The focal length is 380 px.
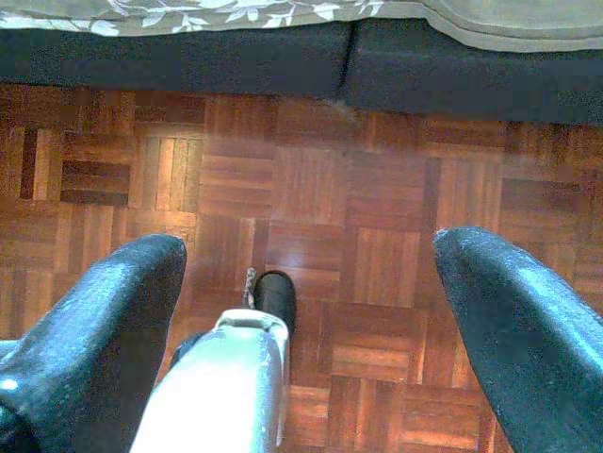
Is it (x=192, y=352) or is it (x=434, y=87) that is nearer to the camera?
(x=192, y=352)

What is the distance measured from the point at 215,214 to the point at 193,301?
161 millimetres

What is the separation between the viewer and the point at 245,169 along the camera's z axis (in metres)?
0.668

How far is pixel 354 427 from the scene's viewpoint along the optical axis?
673 millimetres

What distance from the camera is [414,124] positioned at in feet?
2.160

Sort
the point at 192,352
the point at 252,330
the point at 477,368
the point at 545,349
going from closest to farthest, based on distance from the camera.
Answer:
the point at 545,349 < the point at 477,368 < the point at 192,352 < the point at 252,330

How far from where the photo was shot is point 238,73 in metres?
0.551

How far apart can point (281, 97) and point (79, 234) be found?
0.439m

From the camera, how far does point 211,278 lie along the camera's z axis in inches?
26.62

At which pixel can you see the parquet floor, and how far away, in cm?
(311, 178), 66.6 cm

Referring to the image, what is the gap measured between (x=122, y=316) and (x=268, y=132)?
0.626m

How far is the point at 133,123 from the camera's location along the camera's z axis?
0.672m

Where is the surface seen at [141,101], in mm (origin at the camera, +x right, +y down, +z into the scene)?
(-281, -219, 670)

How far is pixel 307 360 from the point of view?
67.1 cm

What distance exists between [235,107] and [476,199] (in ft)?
1.497

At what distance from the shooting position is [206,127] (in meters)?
0.668

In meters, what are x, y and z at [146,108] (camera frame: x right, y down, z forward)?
(-0.273, -0.207, 0.670)

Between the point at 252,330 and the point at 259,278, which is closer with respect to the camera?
the point at 252,330
